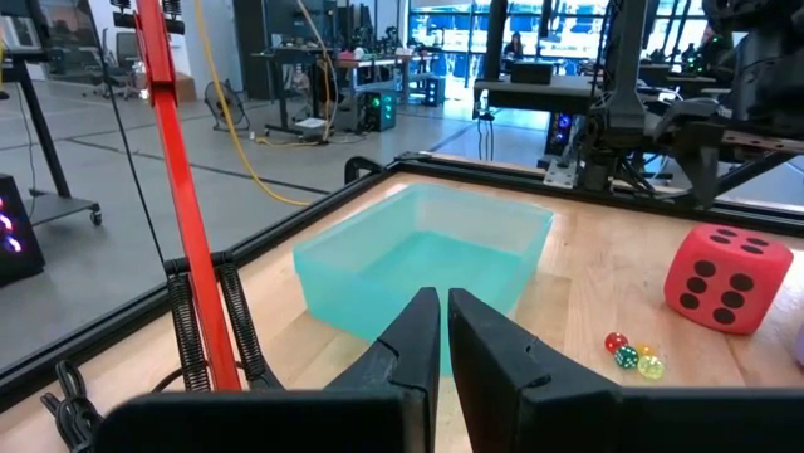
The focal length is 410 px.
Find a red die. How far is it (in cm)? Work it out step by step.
Position in the image: (730, 266)
Endpoints: (701, 324), (747, 232)
Size in pixels = sqrt((747 - 701)^2 + (324 - 232)^2) = 103 px
Actual size: about 10.1 cm
Distance = focal length * actual size / size in pixels = 410 * 10.1 / 103 = 40.2 cm
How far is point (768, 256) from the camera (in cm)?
35.5
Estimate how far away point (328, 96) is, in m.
4.472
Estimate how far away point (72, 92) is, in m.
5.104
